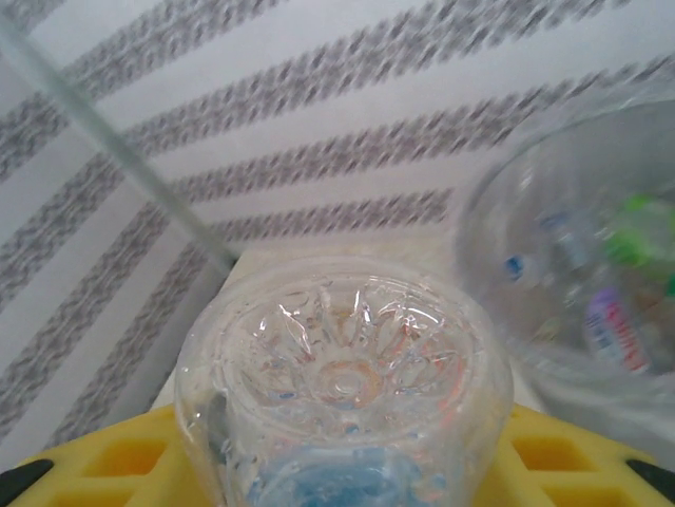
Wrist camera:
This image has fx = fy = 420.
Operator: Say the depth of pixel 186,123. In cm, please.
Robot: Pixel 186,123 sits 74 cm from the camera.
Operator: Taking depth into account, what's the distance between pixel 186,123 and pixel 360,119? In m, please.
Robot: The distance of pixel 186,123 from pixel 360,119 is about 0.33 m.
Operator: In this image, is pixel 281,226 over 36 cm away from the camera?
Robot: Yes.
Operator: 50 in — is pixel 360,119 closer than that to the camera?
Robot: Yes.
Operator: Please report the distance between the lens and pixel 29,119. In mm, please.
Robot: The camera sees pixel 29,119 at a depth of 720 mm.
